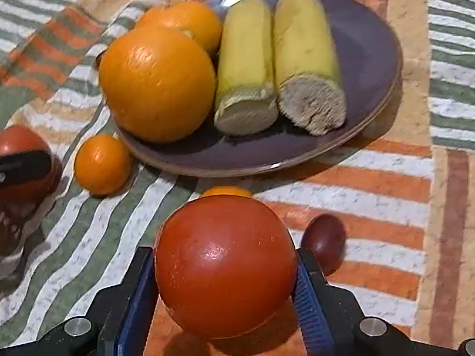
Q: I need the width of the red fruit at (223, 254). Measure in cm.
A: 4.2 cm
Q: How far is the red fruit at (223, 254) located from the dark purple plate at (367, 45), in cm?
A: 18.0 cm
